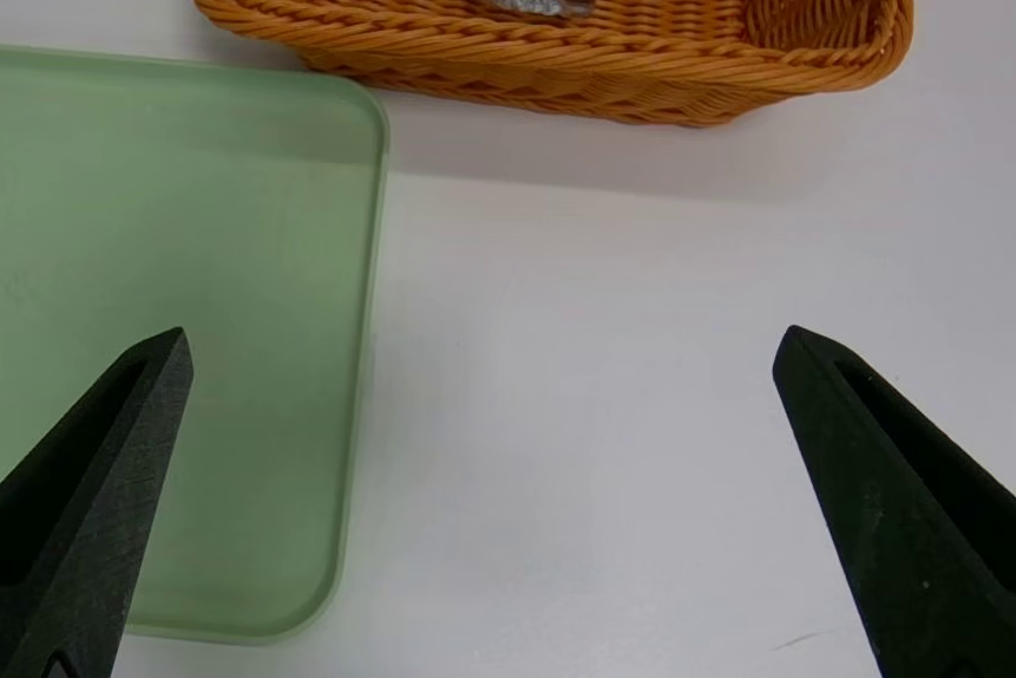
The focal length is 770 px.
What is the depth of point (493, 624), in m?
0.327
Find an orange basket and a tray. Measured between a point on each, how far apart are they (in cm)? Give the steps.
Orange basket: at (549, 63), depth ~ 30.2 cm
Tray: at (6, 190), depth ~ 37.1 cm
Difference across the image ~ 25.4 cm
Depth difference = 37.1 - 30.2 = 6.9 cm
Total distance = sqrt(difference across the image**2 + depth difference**2) = sqrt(25.4**2 + 6.9**2) = 26.3 cm
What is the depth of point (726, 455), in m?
0.348
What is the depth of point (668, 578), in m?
0.334
